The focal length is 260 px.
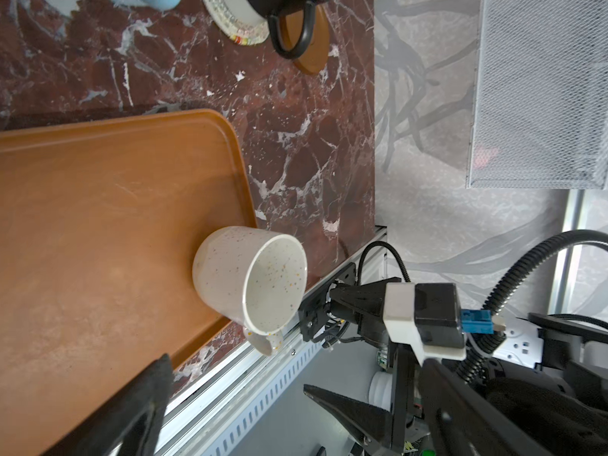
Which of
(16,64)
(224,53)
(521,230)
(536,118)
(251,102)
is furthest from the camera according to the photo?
(521,230)

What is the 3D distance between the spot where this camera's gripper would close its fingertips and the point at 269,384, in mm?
348

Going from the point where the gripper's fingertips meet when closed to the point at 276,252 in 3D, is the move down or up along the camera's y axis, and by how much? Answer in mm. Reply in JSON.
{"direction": "up", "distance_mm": 24}

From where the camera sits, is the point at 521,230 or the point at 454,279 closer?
the point at 521,230

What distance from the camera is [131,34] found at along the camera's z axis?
208 mm

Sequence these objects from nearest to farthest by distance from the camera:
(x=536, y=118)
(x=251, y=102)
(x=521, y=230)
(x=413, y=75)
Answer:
1. (x=251, y=102)
2. (x=536, y=118)
3. (x=521, y=230)
4. (x=413, y=75)

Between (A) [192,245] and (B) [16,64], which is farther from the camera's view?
(A) [192,245]

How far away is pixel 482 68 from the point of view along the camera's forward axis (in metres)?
0.450

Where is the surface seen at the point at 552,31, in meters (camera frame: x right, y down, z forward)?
(0.434, -0.321, 0.464)

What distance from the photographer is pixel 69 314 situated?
0.626ft

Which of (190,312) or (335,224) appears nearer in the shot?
(190,312)

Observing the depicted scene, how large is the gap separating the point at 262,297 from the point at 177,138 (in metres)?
0.179

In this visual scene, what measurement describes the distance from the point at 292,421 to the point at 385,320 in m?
0.383

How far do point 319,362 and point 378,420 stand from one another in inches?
12.89

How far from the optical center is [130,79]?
21.1 centimetres

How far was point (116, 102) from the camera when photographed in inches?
8.05

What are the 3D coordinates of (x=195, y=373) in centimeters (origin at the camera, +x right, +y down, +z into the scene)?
(-12.5, 15.6, 28.9)

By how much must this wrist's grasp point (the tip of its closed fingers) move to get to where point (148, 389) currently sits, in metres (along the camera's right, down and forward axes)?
(-0.045, -0.003, -0.015)

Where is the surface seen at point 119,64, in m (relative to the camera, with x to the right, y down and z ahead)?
(-0.152, -0.126, 0.204)

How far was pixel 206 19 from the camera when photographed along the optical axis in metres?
0.259

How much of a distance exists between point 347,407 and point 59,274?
243mm

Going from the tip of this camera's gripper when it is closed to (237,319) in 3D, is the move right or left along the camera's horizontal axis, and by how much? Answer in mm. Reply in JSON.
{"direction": "left", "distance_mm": 54}

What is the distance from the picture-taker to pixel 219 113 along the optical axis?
264 mm

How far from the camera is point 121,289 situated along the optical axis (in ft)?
0.714

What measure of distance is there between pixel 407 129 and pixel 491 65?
18.5cm

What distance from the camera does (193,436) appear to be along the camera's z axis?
29.3cm

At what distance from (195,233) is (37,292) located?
126 mm
